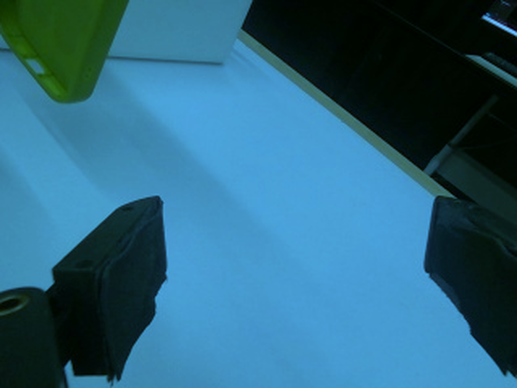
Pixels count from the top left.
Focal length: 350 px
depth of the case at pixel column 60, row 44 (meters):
0.2
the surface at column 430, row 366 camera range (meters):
0.2
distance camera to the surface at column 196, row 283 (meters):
0.2
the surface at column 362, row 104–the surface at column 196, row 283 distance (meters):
1.6
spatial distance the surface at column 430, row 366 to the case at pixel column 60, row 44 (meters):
0.3
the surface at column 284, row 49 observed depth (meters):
1.6
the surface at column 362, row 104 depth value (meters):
1.7
